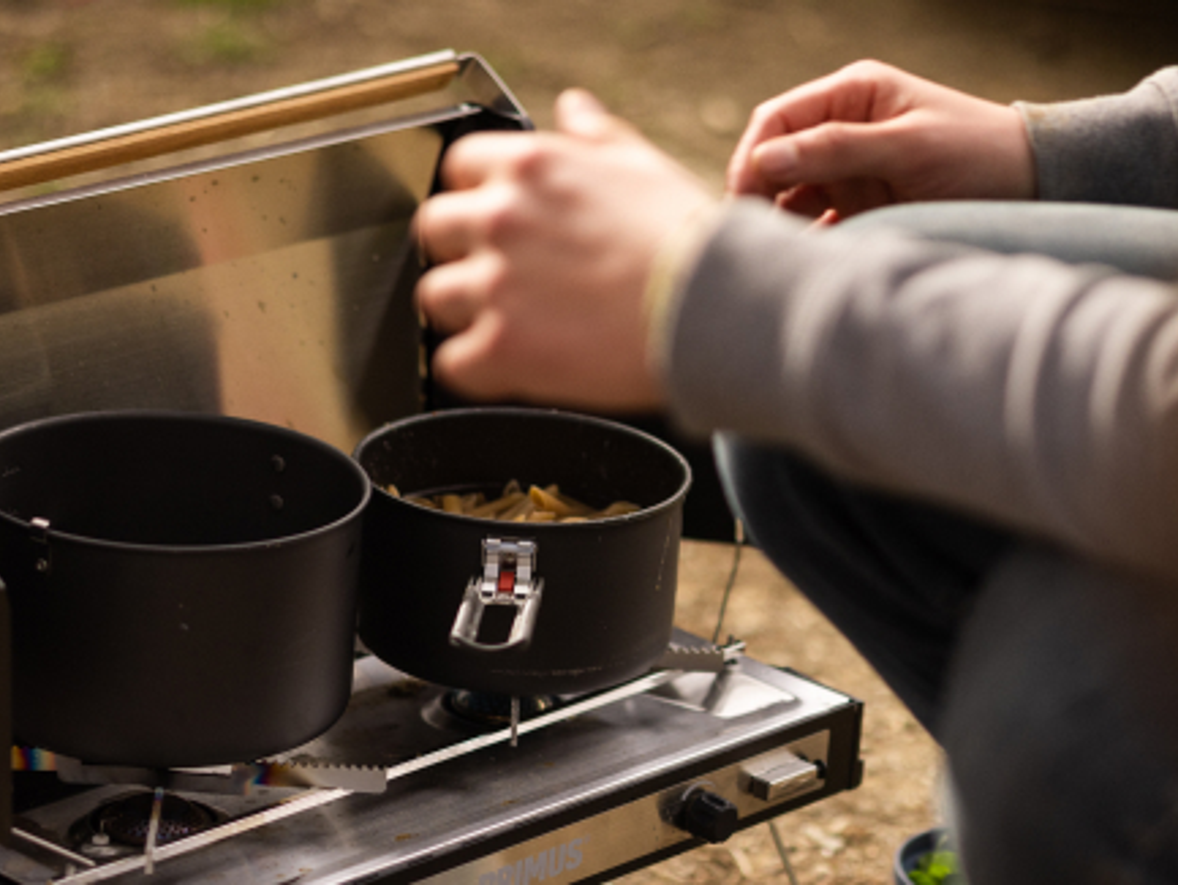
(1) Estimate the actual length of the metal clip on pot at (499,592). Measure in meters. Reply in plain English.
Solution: I'd put the metal clip on pot at (499,592) at 0.06 meters.
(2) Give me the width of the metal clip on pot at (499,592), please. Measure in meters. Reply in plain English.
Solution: Looks like 0.04 meters.
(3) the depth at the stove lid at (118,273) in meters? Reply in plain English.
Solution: It's 1.52 meters away.
